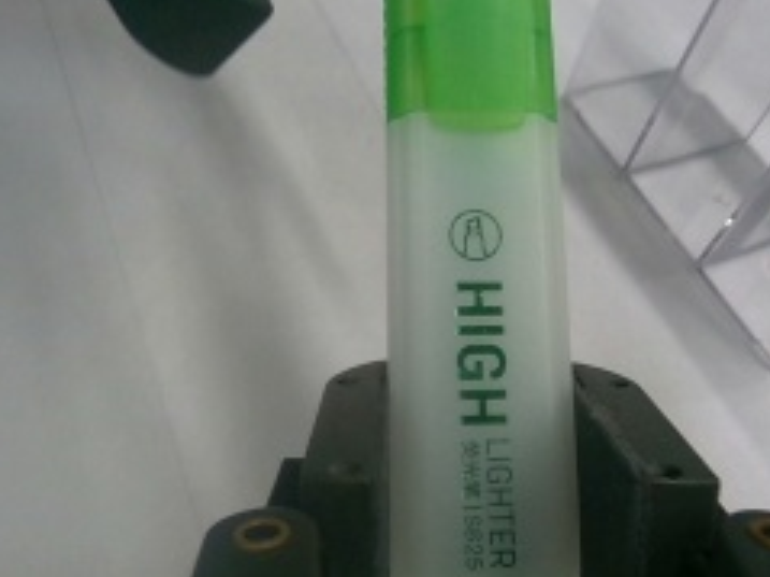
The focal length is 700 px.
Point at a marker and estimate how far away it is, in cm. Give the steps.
Location: (478, 365)
Edge pixels: (390, 371), (567, 365)
Apparent span = sqrt((567 - 390)**2 + (371 - 365)**2) = 177 px
Actual span ~ 2.0 cm
Depth = focal length * actual span / apparent span = 700 * 2.0 / 177 = 7.9 cm
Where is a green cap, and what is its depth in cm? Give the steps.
Location: (468, 43)
Edge pixels: (388, 62), (552, 62)
Apparent span = 552 - 388 = 164 px
Actual span ~ 2.0 cm
Depth = focal length * actual span / apparent span = 700 * 2.0 / 164 = 8.5 cm
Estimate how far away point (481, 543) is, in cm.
7.4
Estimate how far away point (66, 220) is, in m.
0.20
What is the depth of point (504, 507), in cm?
7.5
